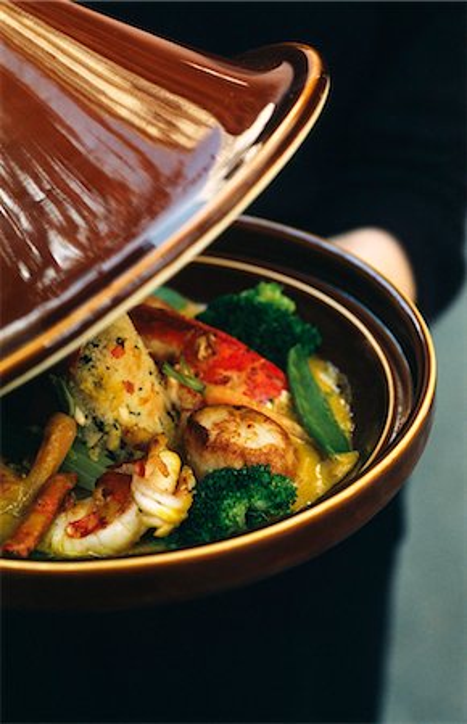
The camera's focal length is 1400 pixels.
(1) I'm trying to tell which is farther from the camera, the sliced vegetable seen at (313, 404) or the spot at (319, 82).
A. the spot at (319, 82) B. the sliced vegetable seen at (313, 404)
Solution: B
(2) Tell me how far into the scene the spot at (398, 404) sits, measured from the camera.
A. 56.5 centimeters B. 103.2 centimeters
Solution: A
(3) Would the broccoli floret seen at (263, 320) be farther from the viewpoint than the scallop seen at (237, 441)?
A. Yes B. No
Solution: A
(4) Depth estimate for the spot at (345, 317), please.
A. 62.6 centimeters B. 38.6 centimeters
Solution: A
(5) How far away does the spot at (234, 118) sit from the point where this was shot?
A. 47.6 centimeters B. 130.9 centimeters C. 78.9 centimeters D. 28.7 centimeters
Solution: A
